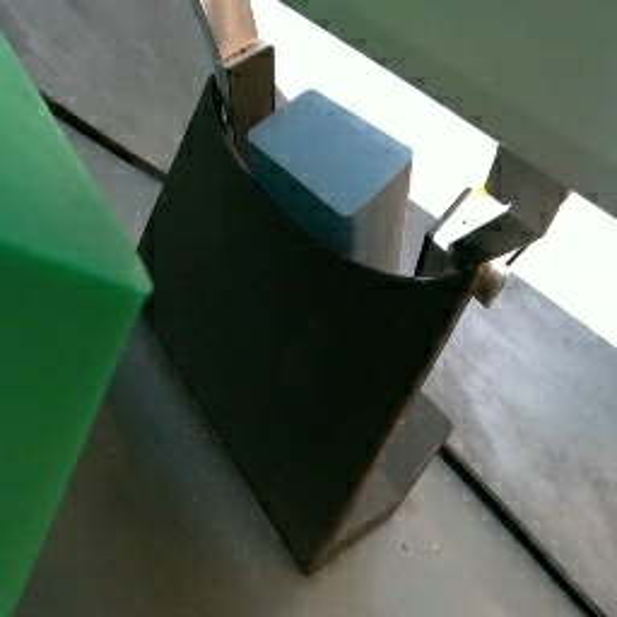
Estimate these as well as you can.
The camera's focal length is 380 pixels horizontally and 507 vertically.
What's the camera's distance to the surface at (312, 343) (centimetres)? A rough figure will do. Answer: About 11 centimetres.
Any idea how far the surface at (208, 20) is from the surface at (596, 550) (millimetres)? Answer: About 331 millimetres.
